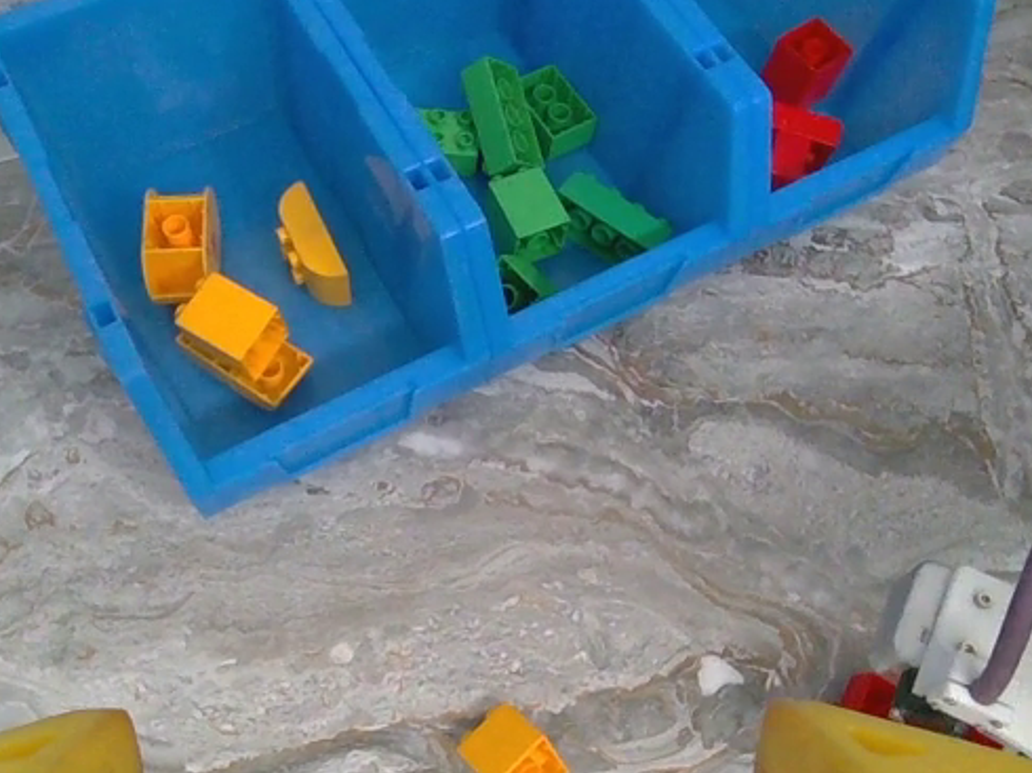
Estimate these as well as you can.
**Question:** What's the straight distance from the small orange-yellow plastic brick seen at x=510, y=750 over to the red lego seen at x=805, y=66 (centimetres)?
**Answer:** 41.3

